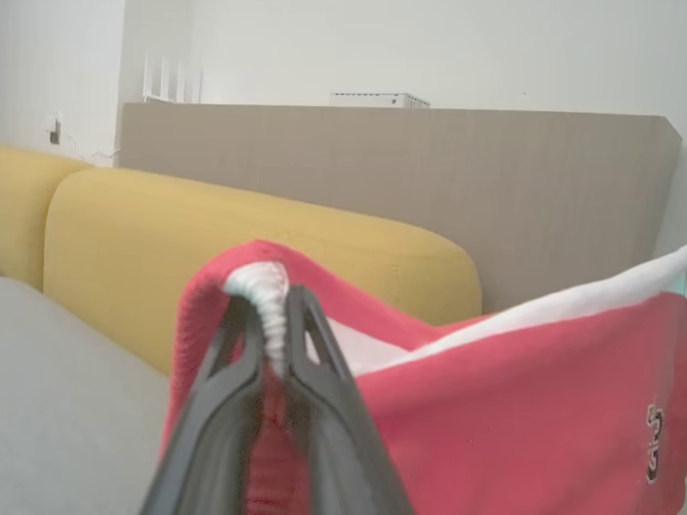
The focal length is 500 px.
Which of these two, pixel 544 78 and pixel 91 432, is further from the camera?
pixel 544 78

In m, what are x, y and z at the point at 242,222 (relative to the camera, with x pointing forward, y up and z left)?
(0.862, 0.063, 0.179)

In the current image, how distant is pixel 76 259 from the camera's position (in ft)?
3.87

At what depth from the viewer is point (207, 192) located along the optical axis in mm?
998

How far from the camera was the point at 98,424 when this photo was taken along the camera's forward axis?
64.1 centimetres

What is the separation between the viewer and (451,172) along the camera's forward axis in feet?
3.06

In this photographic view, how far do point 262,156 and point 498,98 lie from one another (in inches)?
21.78

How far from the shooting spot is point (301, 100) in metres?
1.49

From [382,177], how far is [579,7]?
529mm

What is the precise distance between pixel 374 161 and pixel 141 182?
54.5 centimetres

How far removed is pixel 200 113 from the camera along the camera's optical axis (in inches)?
53.16

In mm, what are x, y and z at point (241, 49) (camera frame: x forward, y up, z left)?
(1627, 699, 341)

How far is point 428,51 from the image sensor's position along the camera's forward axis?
4.109ft

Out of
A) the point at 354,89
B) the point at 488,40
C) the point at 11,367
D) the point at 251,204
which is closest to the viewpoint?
the point at 11,367

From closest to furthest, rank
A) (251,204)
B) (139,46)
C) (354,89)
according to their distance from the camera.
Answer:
(251,204) → (354,89) → (139,46)

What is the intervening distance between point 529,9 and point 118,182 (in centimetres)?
100.5

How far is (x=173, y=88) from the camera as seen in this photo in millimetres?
1684

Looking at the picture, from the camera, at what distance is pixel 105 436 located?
61.8 centimetres

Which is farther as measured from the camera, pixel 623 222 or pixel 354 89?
pixel 354 89

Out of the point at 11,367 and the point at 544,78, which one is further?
the point at 544,78

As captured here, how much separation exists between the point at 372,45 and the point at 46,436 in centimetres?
118.8

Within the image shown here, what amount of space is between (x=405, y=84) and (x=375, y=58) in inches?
4.83

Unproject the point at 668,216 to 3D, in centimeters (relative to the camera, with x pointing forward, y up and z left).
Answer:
(98.9, 7.6, -59.3)
